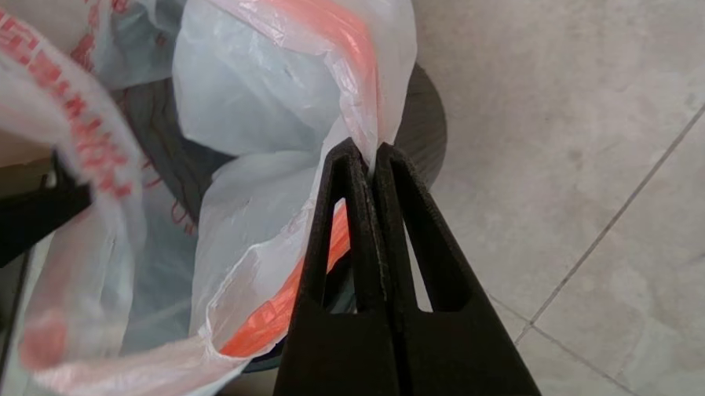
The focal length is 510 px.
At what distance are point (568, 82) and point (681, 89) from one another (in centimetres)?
8.7

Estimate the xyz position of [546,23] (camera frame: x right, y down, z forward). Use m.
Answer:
(0.175, -0.158, 0.458)

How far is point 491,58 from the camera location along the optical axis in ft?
1.59

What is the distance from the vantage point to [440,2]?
491 mm

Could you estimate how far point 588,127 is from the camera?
46.5 centimetres

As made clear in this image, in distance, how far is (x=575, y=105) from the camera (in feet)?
1.52

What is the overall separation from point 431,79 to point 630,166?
0.652ft

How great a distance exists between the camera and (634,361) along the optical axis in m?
0.50

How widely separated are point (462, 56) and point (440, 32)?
1.25 inches

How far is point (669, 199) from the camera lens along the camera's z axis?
0.45 m

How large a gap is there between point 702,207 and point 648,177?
0.05 m

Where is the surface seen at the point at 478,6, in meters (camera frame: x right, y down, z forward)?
(0.119, -0.182, 0.477)

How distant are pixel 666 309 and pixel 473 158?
0.726 ft

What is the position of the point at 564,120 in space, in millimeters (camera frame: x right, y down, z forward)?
(195, -72, 473)

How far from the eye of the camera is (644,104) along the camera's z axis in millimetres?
443

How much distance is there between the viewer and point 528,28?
1.524 feet

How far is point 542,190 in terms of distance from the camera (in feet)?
1.63

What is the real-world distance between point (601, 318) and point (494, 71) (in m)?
0.26
